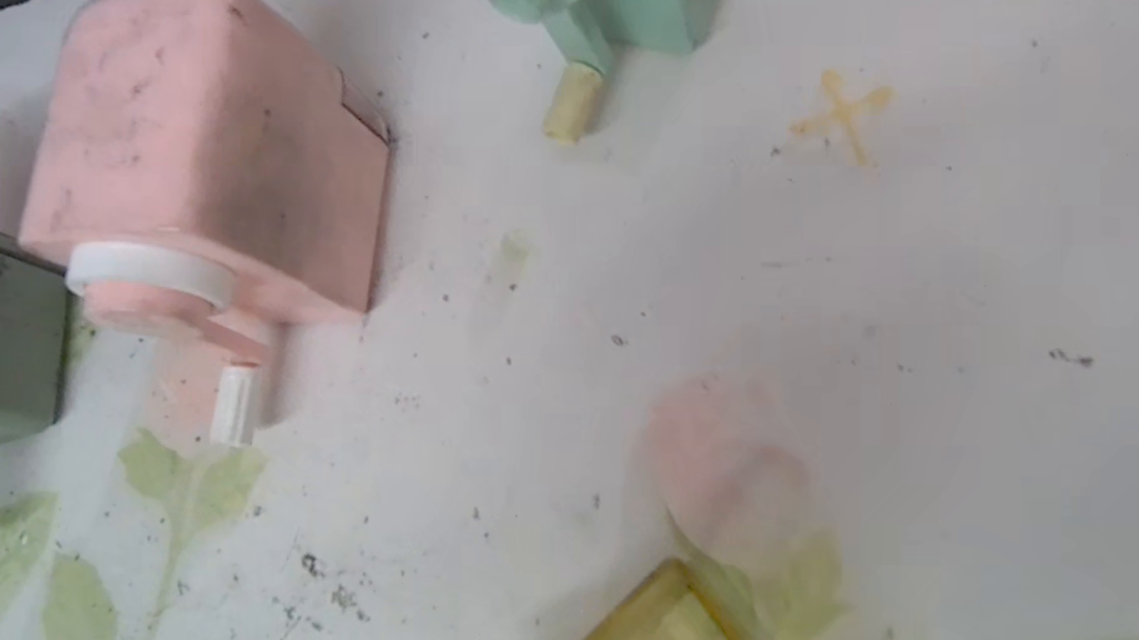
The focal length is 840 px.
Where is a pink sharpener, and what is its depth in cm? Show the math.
Pixel: (211, 167)
Edges: (84, 308), (327, 59)
Size in the image = √((327 - 84)² + (308 - 59)²) = 348 px
Actual size ≈ 7.9 cm
Distance = focal length × actual size / size in the image = 840 × 7.9 / 348 = 19.1 cm
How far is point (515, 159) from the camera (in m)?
0.242
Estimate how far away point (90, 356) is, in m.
0.271
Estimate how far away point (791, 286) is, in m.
0.206
